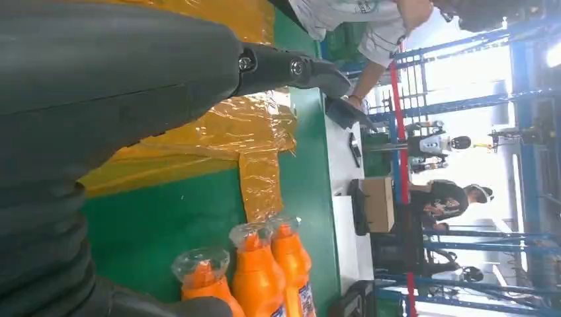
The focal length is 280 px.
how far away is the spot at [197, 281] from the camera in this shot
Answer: ~292 mm
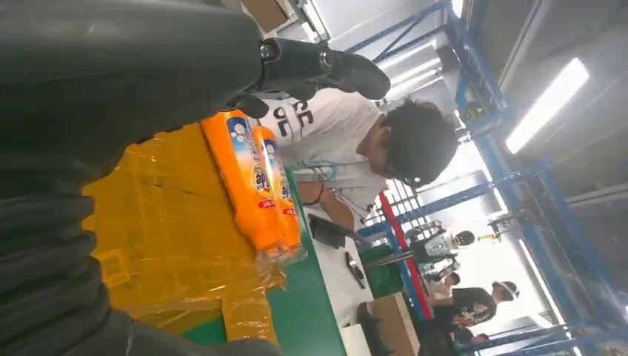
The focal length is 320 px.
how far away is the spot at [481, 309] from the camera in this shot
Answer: ~2279 mm
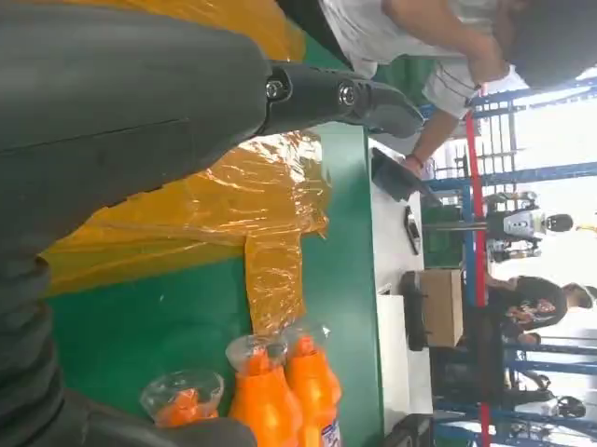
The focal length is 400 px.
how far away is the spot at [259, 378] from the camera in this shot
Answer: ~387 mm
